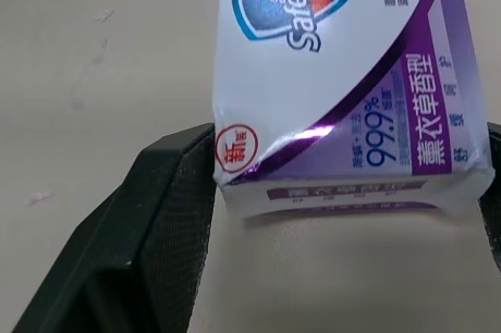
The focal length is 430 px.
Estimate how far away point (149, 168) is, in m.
0.071
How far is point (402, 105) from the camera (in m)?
0.083
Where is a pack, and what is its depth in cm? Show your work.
Pixel: (345, 28)
Edge pixels: (217, 31), (468, 24)
Span in the image = sqrt((468 - 217)^2 + (31 - 24)^2) = 251 px
Actual span ≈ 5.5 cm
Depth = focal length * actual span / span in the image = 430 * 5.5 / 251 = 9.4 cm
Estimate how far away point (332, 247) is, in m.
0.107
